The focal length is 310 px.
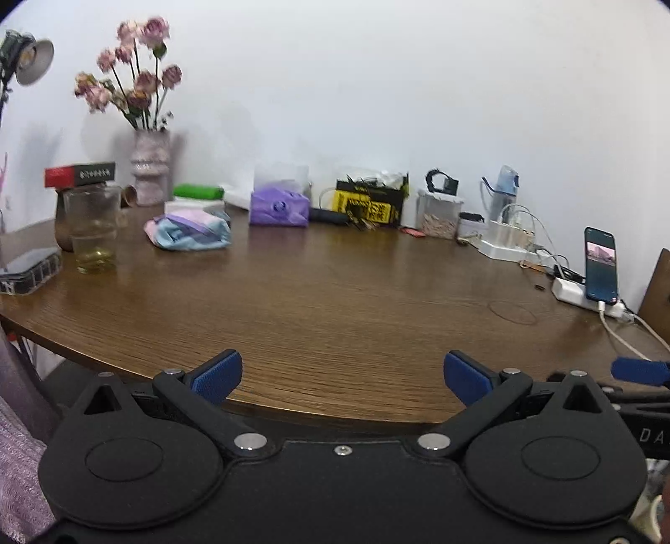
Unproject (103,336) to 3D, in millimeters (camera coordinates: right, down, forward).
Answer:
(-196, 48, 198)

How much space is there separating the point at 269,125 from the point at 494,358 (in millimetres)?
854

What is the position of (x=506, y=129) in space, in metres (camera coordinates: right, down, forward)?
(0.497, -0.451, 0.786)

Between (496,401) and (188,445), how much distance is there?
7.8cm

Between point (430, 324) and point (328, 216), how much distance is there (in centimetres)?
52.0

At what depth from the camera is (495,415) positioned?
0.221 ft

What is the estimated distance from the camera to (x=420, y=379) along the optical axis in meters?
0.224

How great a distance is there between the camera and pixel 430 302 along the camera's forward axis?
1.220ft

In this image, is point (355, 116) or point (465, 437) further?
point (355, 116)

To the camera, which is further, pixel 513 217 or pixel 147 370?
pixel 513 217

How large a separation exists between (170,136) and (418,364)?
1.015m

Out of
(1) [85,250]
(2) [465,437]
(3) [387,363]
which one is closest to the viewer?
(2) [465,437]

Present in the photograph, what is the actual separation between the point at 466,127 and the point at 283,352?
859mm

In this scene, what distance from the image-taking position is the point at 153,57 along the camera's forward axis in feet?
2.398

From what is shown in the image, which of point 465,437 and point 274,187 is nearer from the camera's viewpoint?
point 465,437

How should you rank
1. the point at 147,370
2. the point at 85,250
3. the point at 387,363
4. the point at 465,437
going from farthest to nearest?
the point at 85,250 → the point at 387,363 → the point at 147,370 → the point at 465,437

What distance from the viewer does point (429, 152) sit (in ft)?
2.737

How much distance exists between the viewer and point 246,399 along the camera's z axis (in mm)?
178

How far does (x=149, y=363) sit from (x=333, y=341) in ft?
0.493

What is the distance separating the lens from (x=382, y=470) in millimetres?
50

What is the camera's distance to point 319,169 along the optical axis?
0.869 metres

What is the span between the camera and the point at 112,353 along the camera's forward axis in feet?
0.600

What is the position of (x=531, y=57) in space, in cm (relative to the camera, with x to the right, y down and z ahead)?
(61.6, -72.2, 68.9)
